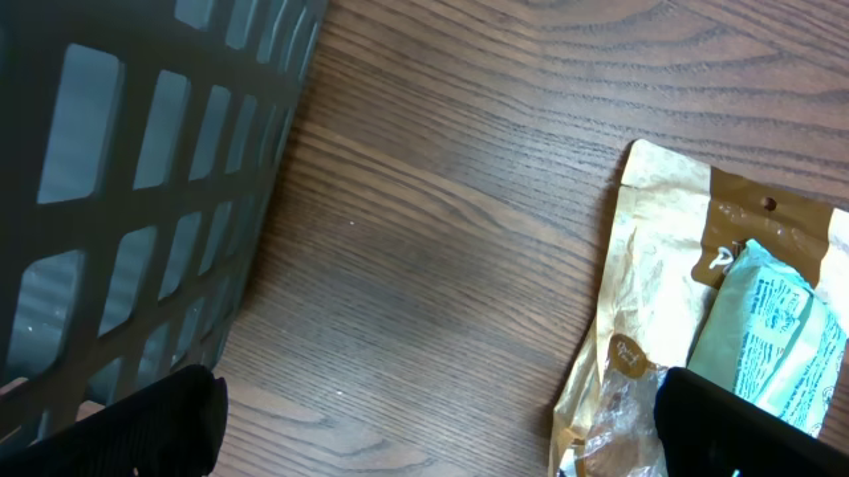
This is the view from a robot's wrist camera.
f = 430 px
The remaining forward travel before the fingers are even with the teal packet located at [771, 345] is 82 millimetres.
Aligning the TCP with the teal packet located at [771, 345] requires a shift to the right.
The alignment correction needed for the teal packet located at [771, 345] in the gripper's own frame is 157 millimetres right and 56 millimetres down.
